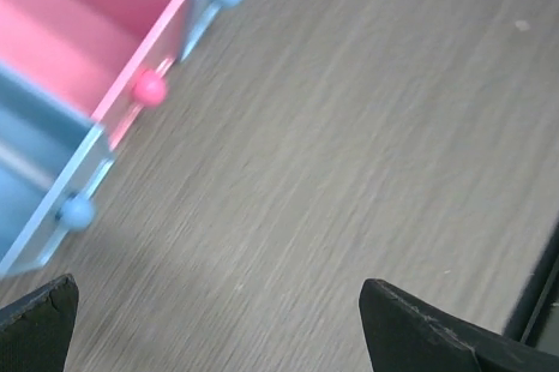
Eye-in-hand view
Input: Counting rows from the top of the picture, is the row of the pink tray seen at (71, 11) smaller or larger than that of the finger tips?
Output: smaller
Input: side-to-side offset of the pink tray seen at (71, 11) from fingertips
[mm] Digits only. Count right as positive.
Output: -89
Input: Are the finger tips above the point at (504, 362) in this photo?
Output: yes
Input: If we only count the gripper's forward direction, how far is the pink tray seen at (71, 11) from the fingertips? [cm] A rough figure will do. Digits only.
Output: 19
